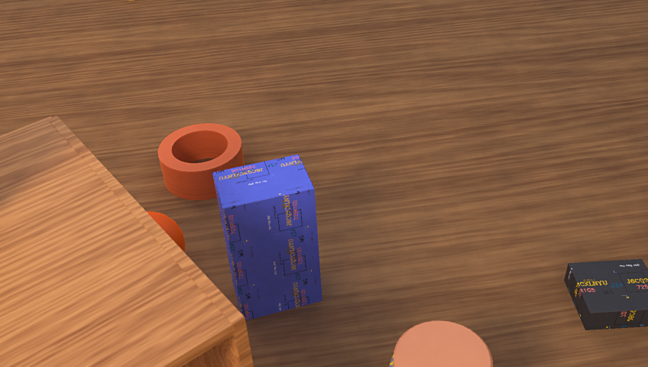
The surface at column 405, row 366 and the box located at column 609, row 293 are 0.315 m apart.
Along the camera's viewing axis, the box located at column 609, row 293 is 0.718 m out.
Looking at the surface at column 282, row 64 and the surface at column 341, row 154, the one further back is the surface at column 282, row 64.
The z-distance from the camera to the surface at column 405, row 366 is 0.513 m.
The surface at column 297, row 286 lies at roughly 0.739 m from the camera.
